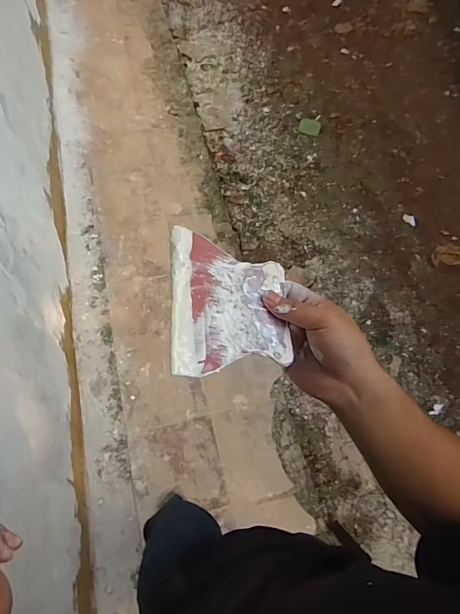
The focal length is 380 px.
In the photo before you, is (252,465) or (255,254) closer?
(252,465)

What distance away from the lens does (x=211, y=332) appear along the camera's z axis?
28.6 cm

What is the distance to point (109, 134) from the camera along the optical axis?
6.365 feet

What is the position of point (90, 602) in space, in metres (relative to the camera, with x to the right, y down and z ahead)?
(-0.400, 0.847, 1.090)

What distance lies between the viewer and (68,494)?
105.4 centimetres

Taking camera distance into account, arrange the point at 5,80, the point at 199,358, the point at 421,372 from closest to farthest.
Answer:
1. the point at 199,358
2. the point at 5,80
3. the point at 421,372

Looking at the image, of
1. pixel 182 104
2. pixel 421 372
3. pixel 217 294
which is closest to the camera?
pixel 217 294

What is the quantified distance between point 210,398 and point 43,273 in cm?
71.7

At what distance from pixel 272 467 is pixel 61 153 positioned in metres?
1.718

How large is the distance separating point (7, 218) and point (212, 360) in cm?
97.3

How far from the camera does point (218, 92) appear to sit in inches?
91.15

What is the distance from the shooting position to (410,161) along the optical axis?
2173 mm

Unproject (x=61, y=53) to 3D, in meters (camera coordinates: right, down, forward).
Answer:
(-0.953, -1.430, 2.142)

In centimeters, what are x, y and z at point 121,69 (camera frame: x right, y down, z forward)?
(-62.2, -135.6, 216.9)

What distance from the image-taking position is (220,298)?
302 millimetres

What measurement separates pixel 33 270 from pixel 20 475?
1.892 ft

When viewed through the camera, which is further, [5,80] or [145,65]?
[145,65]

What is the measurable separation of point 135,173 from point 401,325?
57.21 inches

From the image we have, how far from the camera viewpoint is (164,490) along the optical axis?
125.4 cm

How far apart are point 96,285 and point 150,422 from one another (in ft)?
1.995

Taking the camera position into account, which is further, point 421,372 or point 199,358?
point 421,372

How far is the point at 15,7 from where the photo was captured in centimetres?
162.4

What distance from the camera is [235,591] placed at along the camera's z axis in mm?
362
